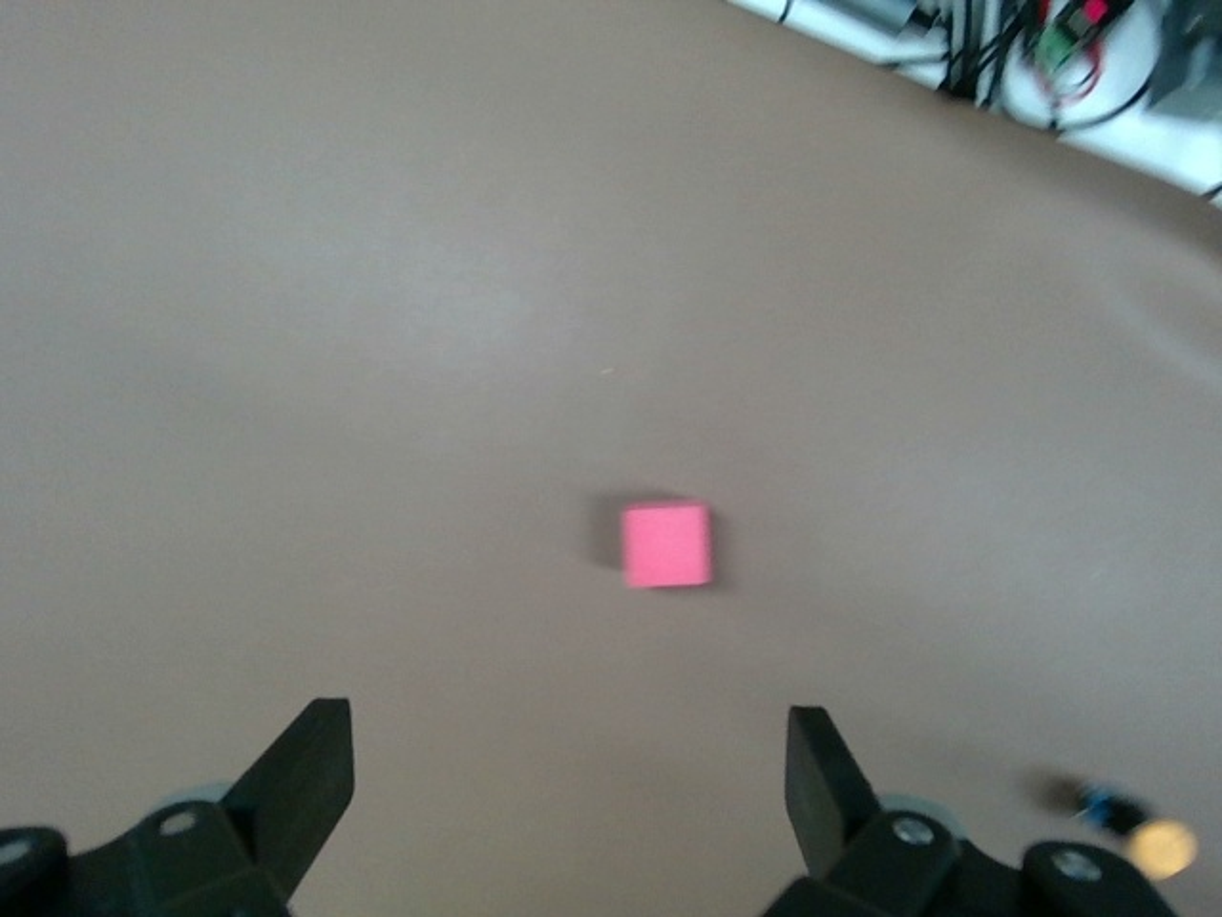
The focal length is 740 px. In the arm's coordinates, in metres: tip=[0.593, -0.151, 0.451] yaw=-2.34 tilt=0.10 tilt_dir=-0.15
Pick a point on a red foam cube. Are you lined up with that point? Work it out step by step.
Red foam cube: pixel (669, 549)
Spot straight below the gripper: (636, 545)
Gap right in the picture: about 0.025 m
Gap up in the picture: about -0.003 m
Picture right, in the arm's axes = (cos(yaw), sin(yaw)) = (cos(-2.34), sin(-2.34)) = (-0.696, -0.718)
Picture up, in the arm's axes = (-sin(yaw), cos(yaw)) = (0.718, -0.696)
Move = gap right * picture right + gap up * picture up = 0.025 * (-0.696, -0.718) + (-0.003) * (0.718, -0.696) = (-0.020, -0.016) m
New position = tip + move = (0.593, -0.151) + (-0.020, -0.016) = (0.573, -0.167) m
Distance to move = sqrt((-0.020)^2 + (-0.016)^2) = 0.026 m
Lined up (within 0.02 m)? 0.026 >= 0.02, so no
